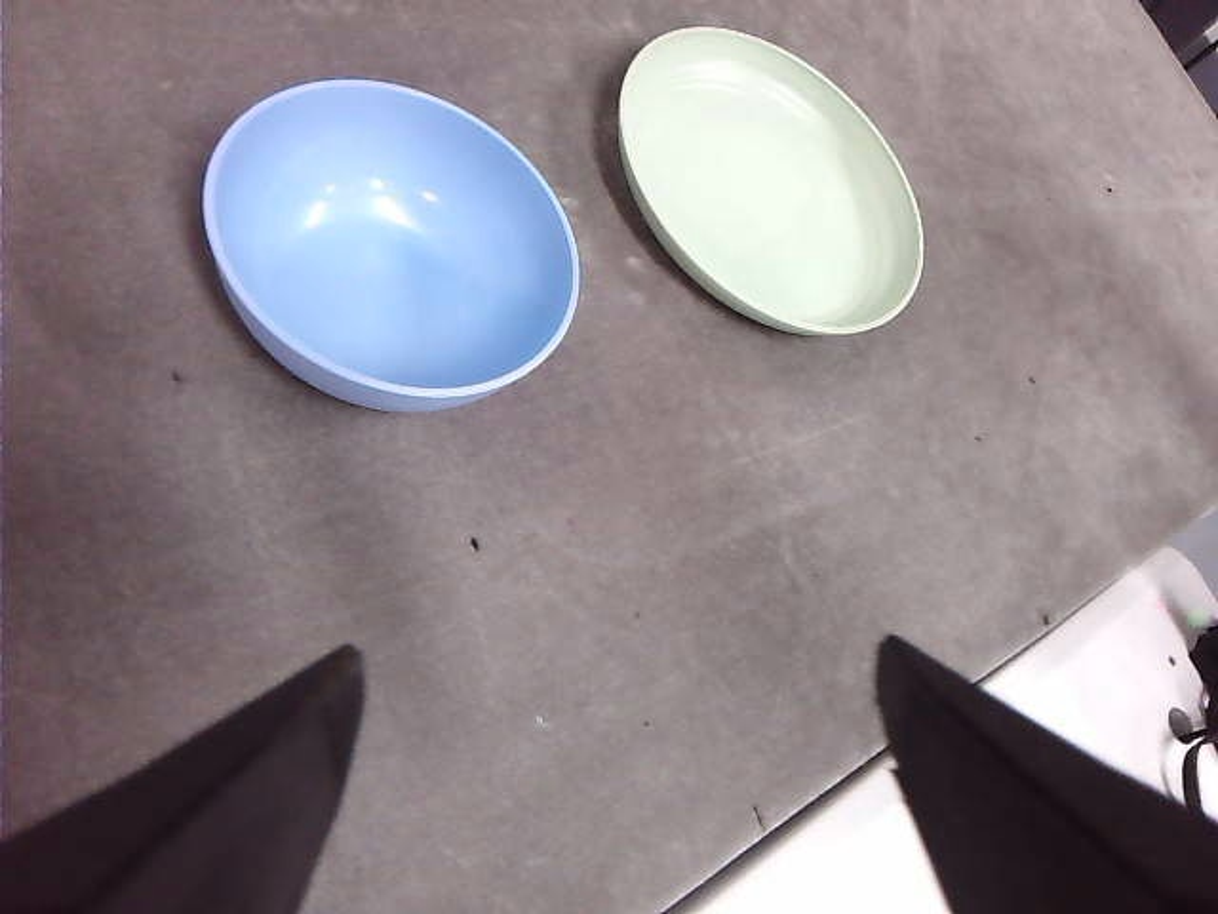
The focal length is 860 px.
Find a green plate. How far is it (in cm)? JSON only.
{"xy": [767, 181], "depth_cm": 50.7}
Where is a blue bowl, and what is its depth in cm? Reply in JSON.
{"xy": [394, 256], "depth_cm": 36.7}
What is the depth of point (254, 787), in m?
0.093
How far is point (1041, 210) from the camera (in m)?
0.642
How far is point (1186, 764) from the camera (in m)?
0.477
